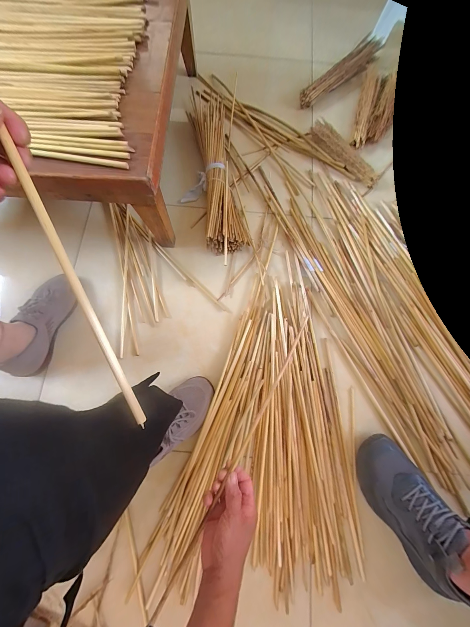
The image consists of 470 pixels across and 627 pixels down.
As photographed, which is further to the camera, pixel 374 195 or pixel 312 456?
pixel 374 195

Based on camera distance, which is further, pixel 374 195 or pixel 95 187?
pixel 374 195

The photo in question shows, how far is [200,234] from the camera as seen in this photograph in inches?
25.81

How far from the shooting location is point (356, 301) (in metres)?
0.576

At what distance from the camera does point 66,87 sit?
17.04 inches

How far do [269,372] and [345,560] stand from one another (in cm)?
38.1

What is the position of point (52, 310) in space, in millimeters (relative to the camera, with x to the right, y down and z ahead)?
(-400, -6, 525)

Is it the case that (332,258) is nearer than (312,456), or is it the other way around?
(312,456)

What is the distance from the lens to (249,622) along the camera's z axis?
0.449 meters

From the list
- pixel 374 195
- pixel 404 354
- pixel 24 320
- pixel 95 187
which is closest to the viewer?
pixel 95 187

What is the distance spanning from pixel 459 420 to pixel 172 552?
2.170ft

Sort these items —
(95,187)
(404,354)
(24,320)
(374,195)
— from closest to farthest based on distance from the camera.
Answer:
(95,187) < (24,320) < (404,354) < (374,195)

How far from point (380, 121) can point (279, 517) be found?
103.7cm

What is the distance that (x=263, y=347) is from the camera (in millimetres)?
558

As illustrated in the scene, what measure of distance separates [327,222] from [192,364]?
0.513 metres

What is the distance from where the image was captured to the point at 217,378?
53.6 cm

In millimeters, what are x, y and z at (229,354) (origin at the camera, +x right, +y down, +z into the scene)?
(-12, 93, 549)

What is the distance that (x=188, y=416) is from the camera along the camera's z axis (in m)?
0.483

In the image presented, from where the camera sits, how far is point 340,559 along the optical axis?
468mm

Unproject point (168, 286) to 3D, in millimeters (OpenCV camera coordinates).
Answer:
(-166, -67, 602)

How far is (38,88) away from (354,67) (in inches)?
34.35

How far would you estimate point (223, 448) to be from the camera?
501 mm

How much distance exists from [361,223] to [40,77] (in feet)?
2.431
